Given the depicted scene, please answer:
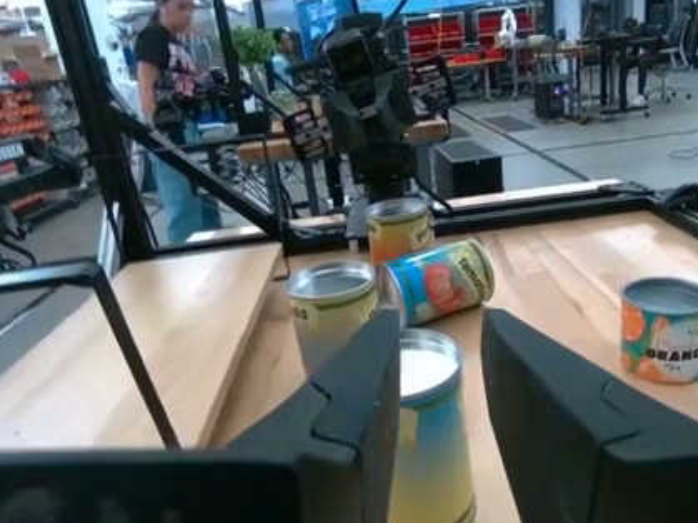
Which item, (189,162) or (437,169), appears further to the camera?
(437,169)

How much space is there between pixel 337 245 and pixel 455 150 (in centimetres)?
181.6

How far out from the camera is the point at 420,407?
25.7cm

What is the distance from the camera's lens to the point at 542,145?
12.645 ft

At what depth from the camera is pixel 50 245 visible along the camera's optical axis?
10.185ft

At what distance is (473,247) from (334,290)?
0.612 ft

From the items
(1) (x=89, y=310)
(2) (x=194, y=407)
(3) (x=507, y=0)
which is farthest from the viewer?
(3) (x=507, y=0)

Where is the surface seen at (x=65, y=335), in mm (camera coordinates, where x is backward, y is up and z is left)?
(-518, -67, 257)

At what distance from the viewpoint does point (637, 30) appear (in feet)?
14.062

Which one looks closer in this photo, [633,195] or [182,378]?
[182,378]

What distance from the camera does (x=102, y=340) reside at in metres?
0.497

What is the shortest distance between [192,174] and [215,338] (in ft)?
1.138

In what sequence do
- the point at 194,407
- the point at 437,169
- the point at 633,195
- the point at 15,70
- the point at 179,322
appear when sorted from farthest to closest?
the point at 15,70 > the point at 437,169 > the point at 633,195 > the point at 179,322 > the point at 194,407

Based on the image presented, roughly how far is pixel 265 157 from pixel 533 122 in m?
3.503

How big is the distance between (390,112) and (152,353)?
30.6 cm

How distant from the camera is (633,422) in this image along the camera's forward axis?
0.060 meters

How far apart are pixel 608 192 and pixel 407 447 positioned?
0.649 metres

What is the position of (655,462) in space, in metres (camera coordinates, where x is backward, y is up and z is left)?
(-0.050, -0.019, -0.030)

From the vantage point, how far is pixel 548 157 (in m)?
3.520

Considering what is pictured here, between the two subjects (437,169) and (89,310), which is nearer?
(89,310)

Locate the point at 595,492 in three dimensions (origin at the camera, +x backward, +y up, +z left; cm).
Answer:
(-5.9, -2.6, -2.8)

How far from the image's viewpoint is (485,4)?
4555 millimetres

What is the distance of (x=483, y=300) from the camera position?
0.527 m
